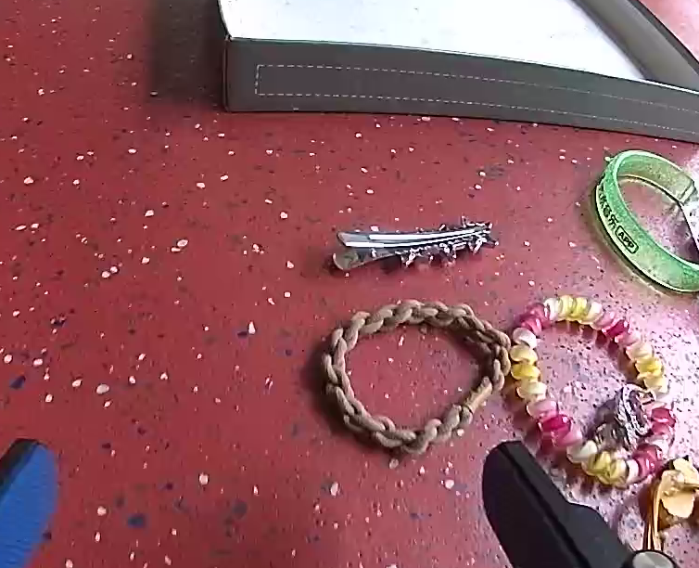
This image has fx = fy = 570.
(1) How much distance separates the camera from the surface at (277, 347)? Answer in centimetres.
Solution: approx. 17.3 cm
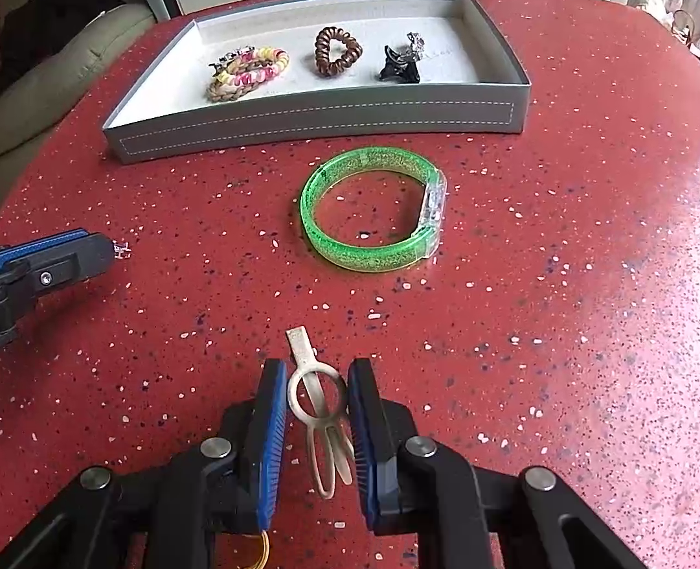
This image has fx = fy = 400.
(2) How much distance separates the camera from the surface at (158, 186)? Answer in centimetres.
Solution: approx. 24.0 cm
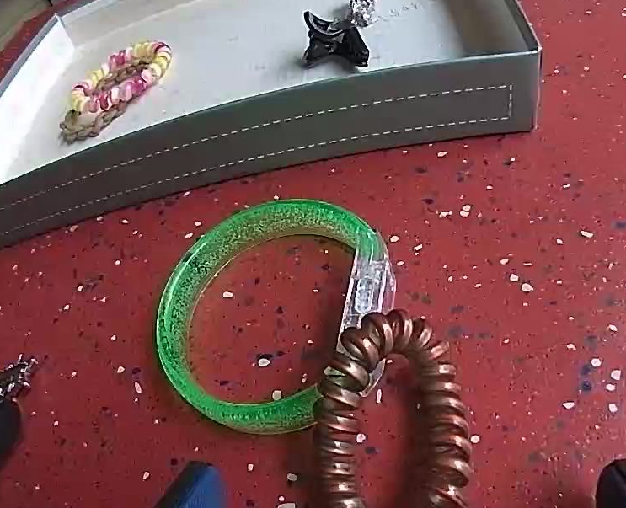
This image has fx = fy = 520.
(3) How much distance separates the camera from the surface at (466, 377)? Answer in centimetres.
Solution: approx. 13.3 cm
